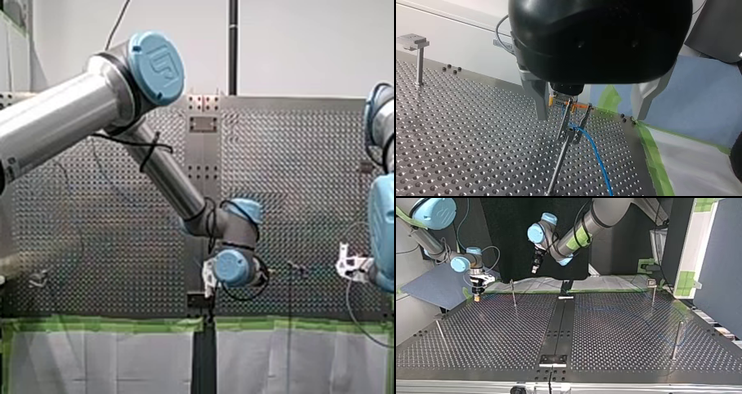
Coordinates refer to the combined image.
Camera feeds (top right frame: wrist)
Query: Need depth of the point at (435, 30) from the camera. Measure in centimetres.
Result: 109.2 centimetres from the camera.
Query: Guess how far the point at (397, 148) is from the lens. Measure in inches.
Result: The depth is 15.2 inches.
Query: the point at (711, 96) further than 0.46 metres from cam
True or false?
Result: True.
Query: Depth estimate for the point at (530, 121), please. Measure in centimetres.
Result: The camera is 57.2 centimetres from the point at (530, 121).
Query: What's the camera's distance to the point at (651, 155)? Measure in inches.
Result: The point at (651, 155) sits about 23.6 inches away.
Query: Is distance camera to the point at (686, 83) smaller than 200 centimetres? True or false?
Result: True.
